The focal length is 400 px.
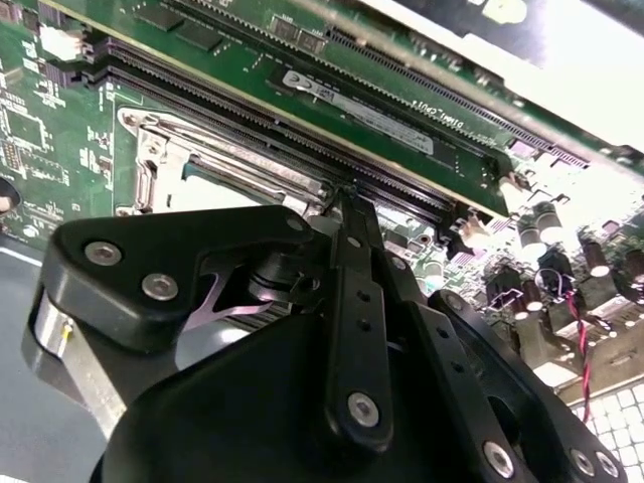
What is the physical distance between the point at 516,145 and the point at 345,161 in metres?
0.057

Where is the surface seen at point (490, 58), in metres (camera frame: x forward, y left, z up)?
(0.051, -0.022, 0.023)

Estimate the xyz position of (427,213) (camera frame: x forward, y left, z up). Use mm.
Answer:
(152, -41, 9)

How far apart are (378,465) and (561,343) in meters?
0.141

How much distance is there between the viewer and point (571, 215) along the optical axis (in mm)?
147

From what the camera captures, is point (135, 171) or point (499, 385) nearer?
point (499, 385)

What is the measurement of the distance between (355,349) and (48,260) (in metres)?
0.058

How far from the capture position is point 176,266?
80 mm

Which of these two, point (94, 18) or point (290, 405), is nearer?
point (290, 405)

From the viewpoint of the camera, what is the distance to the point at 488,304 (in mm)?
172

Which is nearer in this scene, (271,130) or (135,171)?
(271,130)

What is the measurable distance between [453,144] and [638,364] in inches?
4.33

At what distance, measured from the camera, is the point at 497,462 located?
6.4cm

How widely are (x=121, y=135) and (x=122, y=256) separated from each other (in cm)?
10.6

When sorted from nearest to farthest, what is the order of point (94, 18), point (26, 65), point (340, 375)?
point (340, 375)
point (94, 18)
point (26, 65)

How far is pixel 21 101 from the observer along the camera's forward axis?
0.159m

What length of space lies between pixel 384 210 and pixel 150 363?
112 mm

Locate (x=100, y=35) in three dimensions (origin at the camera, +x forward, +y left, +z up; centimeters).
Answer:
(12.5, 7.0, 6.4)

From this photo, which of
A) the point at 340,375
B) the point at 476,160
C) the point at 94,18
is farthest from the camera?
the point at 476,160

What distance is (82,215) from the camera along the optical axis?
0.202 m

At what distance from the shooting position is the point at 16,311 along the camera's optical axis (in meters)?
0.209

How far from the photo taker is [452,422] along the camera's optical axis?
71 mm

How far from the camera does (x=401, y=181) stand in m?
0.146
